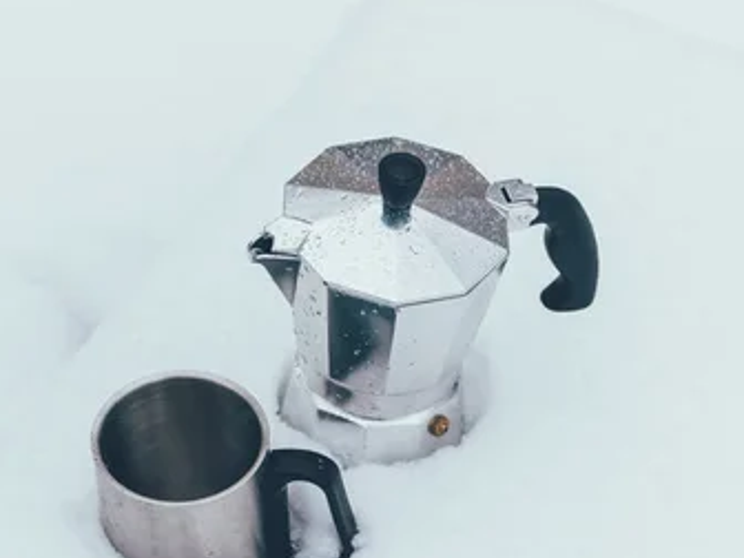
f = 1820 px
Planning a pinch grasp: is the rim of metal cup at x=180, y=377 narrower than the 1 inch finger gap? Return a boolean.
false
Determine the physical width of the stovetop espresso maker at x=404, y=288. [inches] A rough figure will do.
6
